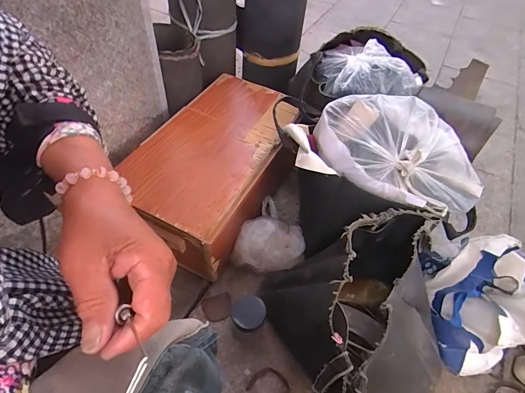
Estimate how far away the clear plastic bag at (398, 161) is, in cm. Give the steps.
Edges: (317, 122), (483, 188)
Physical size ≈ 32.7 cm
Apparent size = √((483 − 317)² + (188 − 122)²) = 179 px
Focal length ≈ 330 px
Depth = focal length × physical size / apparent size = 330 × 32.7 / 179 = 60.3 cm
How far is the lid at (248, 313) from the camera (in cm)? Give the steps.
Edges: (248, 294), (248, 332)
Physical size ≈ 6.7 cm
Apparent size = 332 − 294 = 38 px
Depth = focal length × physical size / apparent size = 330 × 6.7 / 38 = 58.2 cm
